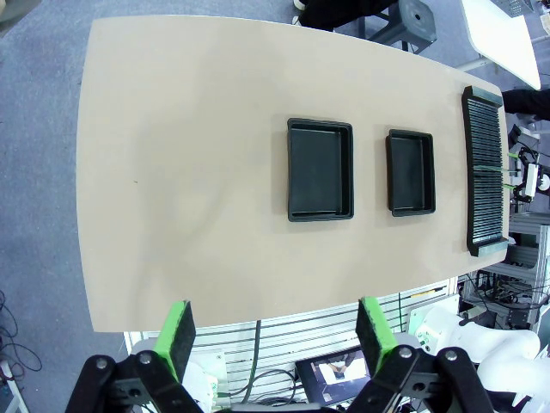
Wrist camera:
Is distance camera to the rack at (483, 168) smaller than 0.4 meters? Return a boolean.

False

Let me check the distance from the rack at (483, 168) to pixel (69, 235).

1.619 meters

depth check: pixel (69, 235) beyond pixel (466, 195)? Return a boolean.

True

